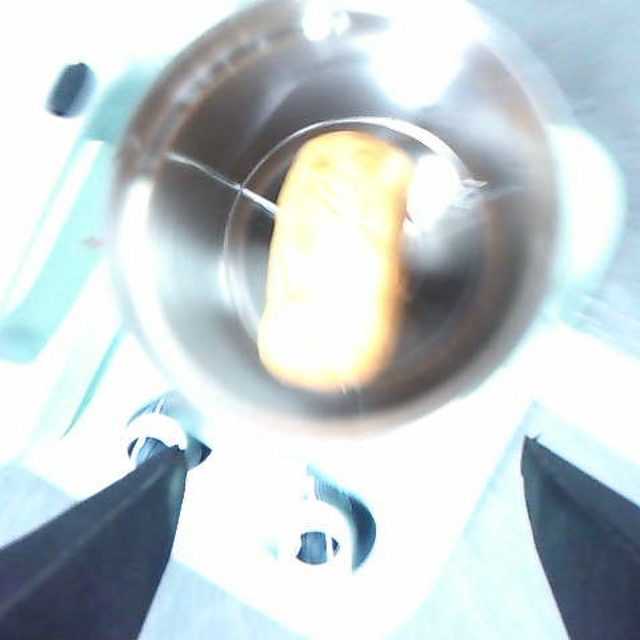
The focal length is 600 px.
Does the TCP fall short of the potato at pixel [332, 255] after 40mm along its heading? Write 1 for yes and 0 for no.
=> 1
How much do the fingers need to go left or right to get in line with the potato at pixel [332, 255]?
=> left: 8mm
